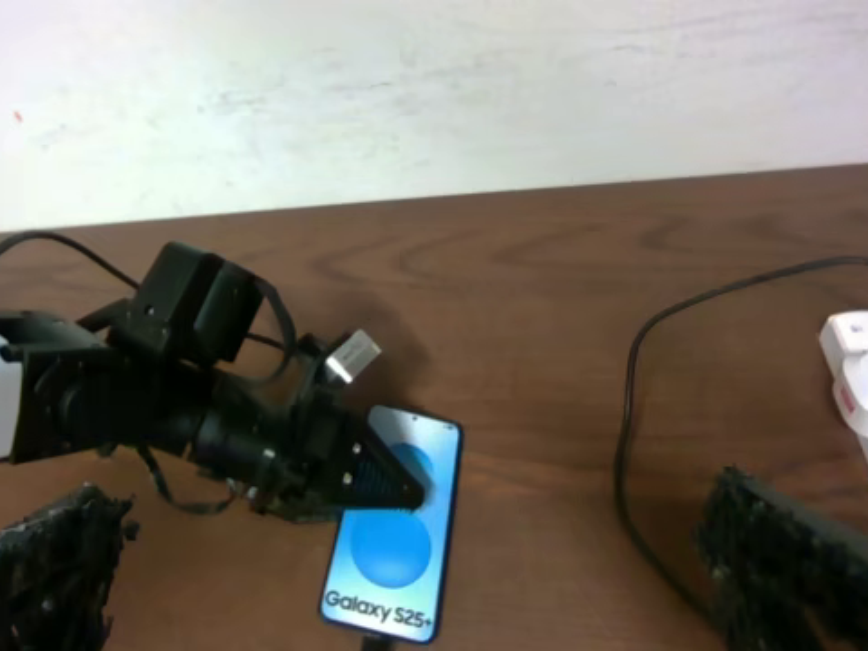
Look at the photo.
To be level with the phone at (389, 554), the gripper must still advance 22.7 centimeters.
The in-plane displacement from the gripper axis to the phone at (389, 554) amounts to 0.4 centimeters left and 23.9 centimeters down.
